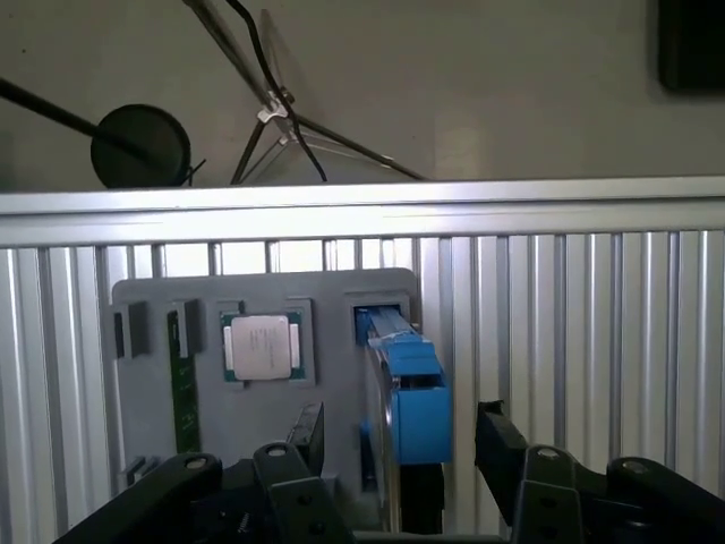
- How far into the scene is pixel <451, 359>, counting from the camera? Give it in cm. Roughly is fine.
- It's 32 centimeters away.
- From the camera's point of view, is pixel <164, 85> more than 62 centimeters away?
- yes
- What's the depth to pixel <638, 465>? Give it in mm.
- 107 millimeters, roughly.
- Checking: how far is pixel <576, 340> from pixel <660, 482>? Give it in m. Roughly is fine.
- About 0.24 meters, straight-line.
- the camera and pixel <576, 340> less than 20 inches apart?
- yes
